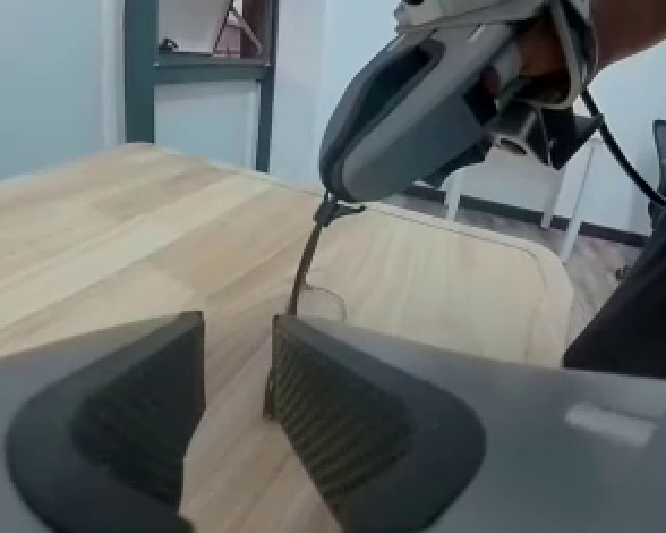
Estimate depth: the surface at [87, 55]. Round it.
about 69 centimeters
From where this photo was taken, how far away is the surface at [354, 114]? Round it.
about 17 centimeters
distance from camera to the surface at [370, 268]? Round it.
about 38 centimeters
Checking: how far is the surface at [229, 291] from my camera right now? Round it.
about 30 centimeters
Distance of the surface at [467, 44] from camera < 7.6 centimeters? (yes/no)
no
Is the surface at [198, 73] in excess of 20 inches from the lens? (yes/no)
yes
